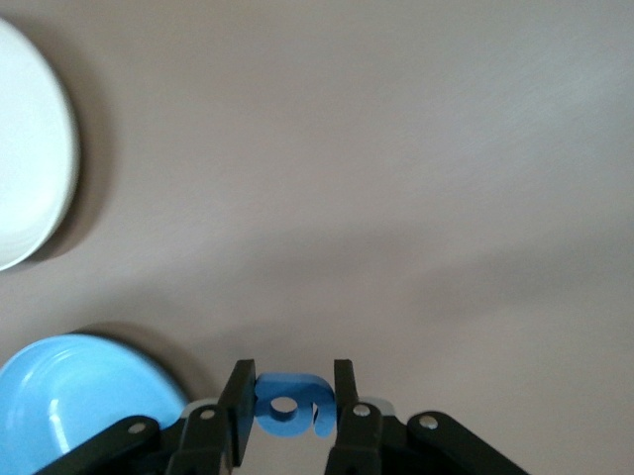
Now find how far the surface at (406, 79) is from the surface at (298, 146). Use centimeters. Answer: 8.2 cm.
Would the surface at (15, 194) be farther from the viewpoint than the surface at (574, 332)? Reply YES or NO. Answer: YES.
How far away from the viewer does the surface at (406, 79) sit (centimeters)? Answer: 24.3 cm.
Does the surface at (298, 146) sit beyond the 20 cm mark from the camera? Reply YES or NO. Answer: YES.
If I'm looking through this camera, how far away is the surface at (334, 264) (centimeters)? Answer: 26.7 cm.
